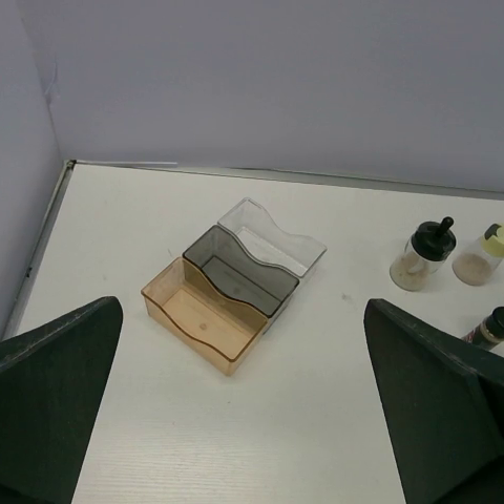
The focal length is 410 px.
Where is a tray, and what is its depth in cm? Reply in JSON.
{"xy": [218, 326], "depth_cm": 60.1}
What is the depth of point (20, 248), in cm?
65.6
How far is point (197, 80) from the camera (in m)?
0.665
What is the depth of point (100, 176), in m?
0.749
